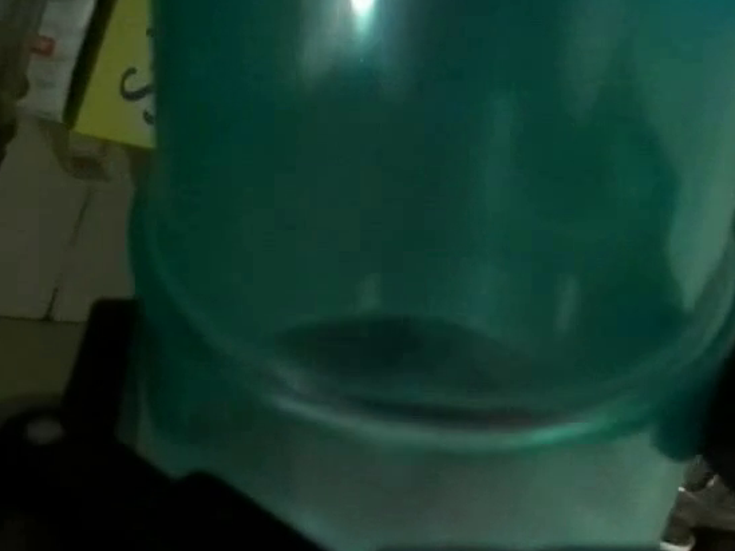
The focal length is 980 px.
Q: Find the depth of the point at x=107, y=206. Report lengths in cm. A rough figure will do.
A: about 46 centimetres
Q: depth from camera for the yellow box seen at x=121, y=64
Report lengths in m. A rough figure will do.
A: about 0.32 metres
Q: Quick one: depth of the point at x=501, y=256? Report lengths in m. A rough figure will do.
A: about 0.13 metres
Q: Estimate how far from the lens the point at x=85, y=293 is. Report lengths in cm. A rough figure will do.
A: about 48 centimetres
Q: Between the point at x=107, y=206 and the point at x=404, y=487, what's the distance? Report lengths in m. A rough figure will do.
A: about 0.36 metres
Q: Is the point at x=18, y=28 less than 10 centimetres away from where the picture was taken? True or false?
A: false
